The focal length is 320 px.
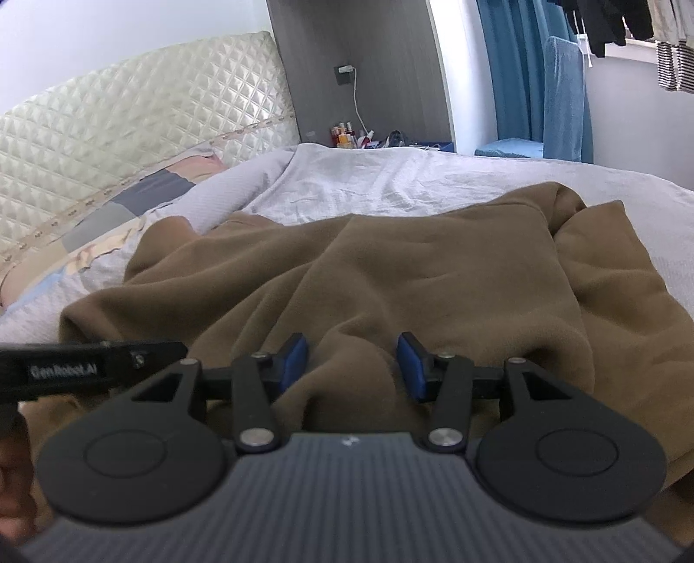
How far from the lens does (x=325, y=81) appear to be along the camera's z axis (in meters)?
1.208

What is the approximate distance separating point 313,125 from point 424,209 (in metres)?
0.897

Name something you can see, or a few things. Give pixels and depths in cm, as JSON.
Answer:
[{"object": "brown garment", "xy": [433, 277], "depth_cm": 18.1}, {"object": "bedsheet", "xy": [390, 182], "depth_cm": 59.0}, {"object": "headboard", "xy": [129, 113], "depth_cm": 65.8}]

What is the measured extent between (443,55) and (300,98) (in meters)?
0.596

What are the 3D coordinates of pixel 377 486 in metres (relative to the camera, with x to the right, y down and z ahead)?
(0.005, 0.038, 0.047)

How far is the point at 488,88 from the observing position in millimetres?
1517

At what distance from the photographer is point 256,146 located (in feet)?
3.242

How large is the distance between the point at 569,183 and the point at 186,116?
956 millimetres

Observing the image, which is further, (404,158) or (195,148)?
(195,148)

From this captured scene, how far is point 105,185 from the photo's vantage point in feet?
2.124

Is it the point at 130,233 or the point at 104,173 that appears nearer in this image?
the point at 130,233

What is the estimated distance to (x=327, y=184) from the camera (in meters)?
0.643

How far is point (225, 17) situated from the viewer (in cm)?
85.0

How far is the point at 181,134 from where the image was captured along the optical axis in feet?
2.571

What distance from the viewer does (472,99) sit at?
132.4 centimetres

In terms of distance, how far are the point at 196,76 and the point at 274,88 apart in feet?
0.996

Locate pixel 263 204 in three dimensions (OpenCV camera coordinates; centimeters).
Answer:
(-16.7, -12.1, 60.3)

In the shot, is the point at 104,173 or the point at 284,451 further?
the point at 104,173
